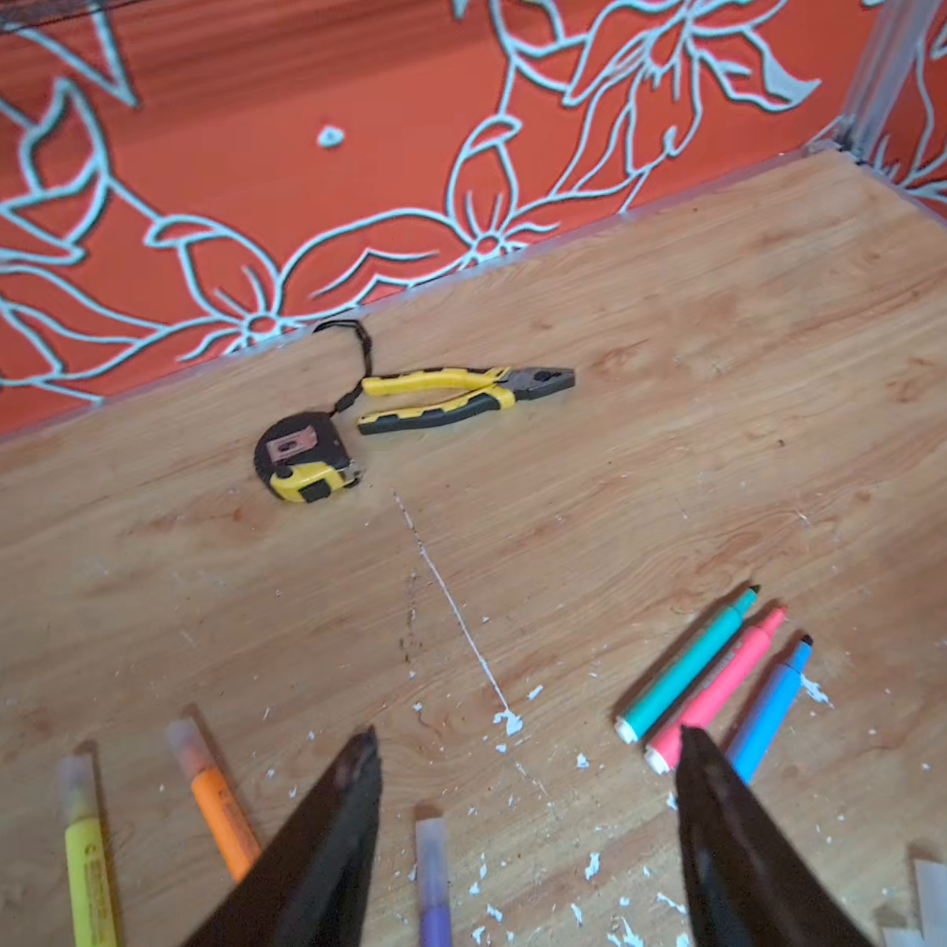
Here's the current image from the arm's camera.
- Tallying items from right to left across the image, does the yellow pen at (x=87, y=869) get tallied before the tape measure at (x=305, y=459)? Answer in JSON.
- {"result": "no"}
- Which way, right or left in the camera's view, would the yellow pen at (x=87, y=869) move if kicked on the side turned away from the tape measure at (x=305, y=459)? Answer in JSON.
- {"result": "right"}
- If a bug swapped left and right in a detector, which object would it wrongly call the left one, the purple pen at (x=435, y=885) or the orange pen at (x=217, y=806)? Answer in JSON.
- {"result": "the purple pen"}
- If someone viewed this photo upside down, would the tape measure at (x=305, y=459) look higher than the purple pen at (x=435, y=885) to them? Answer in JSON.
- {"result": "no"}
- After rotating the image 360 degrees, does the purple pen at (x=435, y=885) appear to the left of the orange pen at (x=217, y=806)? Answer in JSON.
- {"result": "no"}
